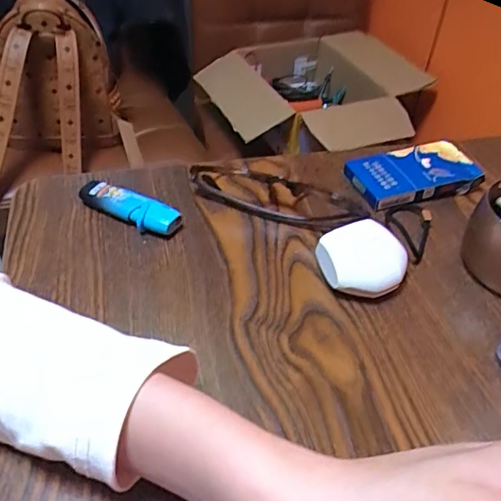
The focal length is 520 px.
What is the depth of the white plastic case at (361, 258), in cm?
34.9
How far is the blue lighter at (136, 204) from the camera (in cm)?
39.1
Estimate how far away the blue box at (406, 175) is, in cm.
43.5
